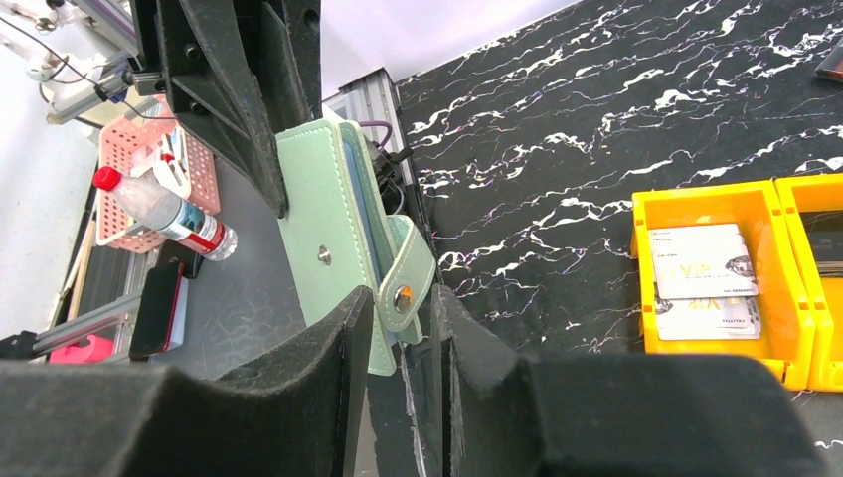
If the VIP credit card at pixel (707, 272) and the wallet traded places, would the VIP credit card at pixel (707, 272) then be on the right or left of the wallet in the photo?

left

Is the claim 'the VIP credit card at pixel (707, 272) is nearer the camera than the wallet' true?

no

From the camera's viewpoint, should the wallet be moved right or left to close the sideways gap to the VIP credit card at pixel (707, 272)?

right

Which would a tape measure from the camera show a smaller reading for, the wallet or the VIP credit card at pixel (707, 272)?

the wallet

